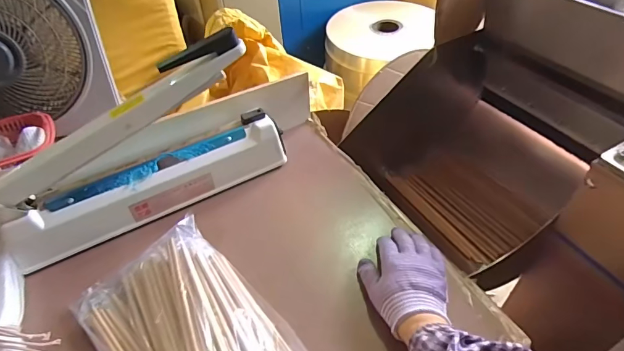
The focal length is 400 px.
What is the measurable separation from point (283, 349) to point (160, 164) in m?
0.332

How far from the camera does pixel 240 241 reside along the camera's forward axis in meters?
0.575

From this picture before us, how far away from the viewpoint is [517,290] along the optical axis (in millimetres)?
721

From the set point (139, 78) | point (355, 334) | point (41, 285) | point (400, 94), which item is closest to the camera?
point (355, 334)

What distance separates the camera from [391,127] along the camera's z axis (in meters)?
0.887

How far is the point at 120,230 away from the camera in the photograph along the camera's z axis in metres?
0.601

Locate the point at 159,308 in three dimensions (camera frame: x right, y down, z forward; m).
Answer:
(-0.183, 0.159, 0.480)

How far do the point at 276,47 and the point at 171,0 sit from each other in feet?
0.948

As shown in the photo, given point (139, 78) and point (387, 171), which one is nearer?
point (387, 171)

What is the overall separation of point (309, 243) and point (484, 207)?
0.414m

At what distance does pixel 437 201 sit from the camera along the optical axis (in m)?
0.826

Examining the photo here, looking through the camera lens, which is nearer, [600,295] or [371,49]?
[600,295]

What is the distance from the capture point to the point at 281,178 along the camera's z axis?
683mm

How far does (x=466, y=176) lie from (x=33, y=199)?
2.589ft

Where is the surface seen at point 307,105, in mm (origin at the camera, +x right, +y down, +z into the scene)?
(-10, -133, 758)

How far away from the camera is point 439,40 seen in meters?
0.727

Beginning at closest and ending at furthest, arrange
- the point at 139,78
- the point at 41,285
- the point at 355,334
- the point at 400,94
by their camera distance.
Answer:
the point at 355,334, the point at 41,285, the point at 400,94, the point at 139,78

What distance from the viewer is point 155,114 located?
0.554 meters

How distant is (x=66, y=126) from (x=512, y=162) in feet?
2.762

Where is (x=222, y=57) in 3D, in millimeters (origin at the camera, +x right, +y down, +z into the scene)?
(-125, -163, 548)

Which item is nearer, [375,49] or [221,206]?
[221,206]

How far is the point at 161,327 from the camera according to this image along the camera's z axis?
1.523 feet

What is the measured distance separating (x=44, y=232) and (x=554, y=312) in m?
0.798
